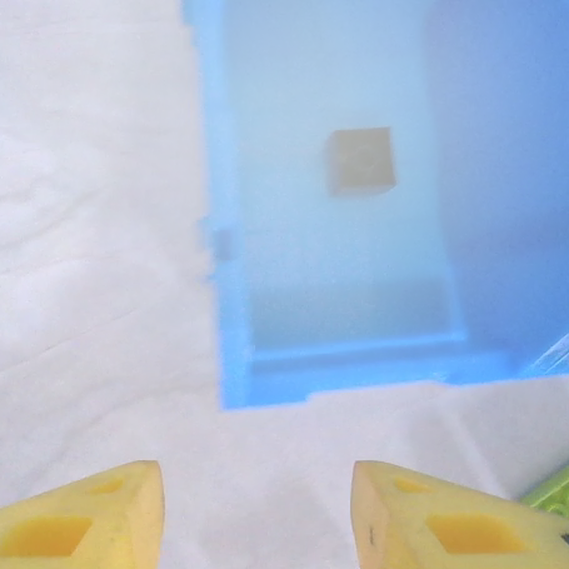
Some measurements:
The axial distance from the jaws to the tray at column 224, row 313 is 8 cm.
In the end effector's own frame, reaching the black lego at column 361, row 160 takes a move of 6 cm right, 3 cm up and 20 cm forward.
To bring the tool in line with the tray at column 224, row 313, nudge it left.
